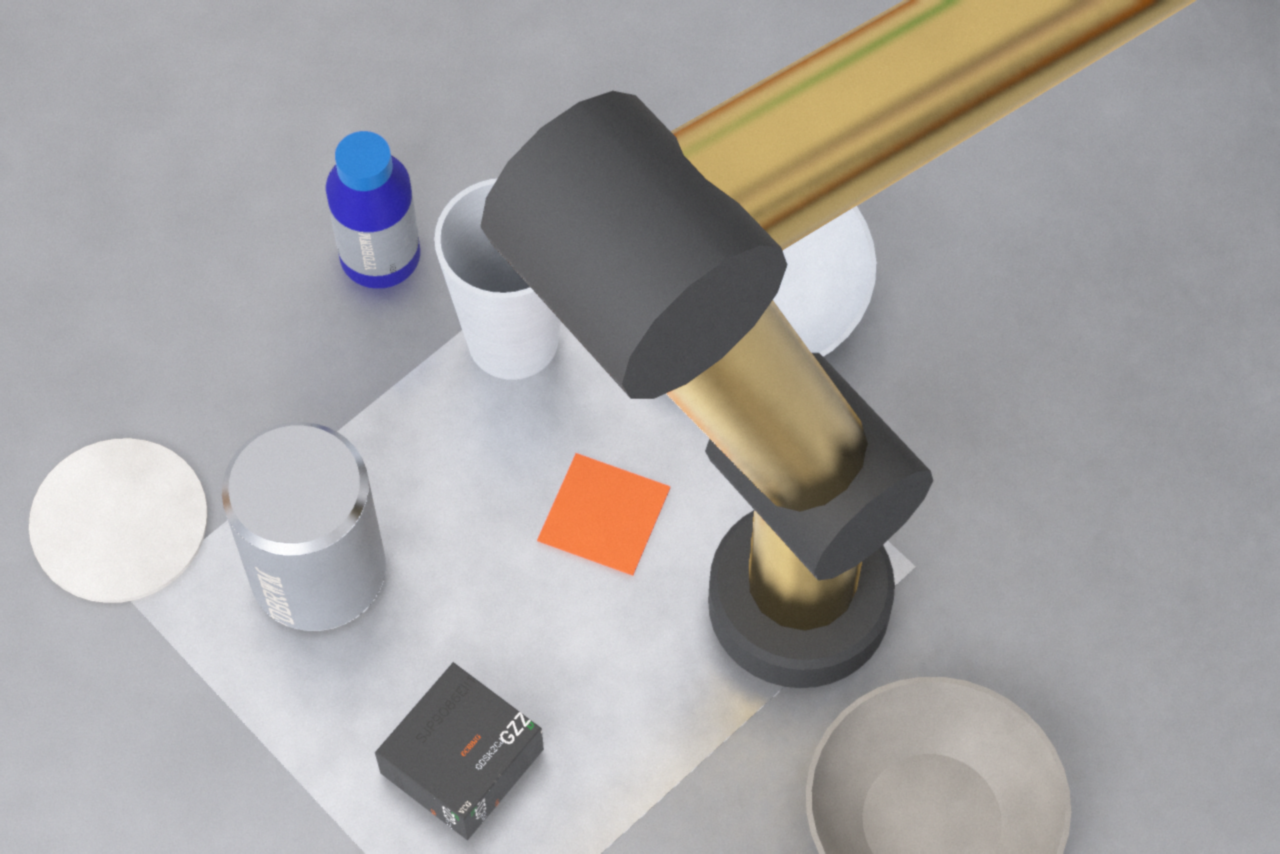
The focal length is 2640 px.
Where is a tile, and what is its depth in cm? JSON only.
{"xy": [604, 514], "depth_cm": 143.8}
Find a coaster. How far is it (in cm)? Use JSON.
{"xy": [118, 520], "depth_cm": 143.5}
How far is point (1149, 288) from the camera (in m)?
1.505
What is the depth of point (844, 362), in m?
1.484
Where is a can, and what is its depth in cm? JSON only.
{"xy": [305, 525], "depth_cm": 131.8}
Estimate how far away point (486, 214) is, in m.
0.929
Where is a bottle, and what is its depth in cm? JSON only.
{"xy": [372, 212], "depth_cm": 143.5}
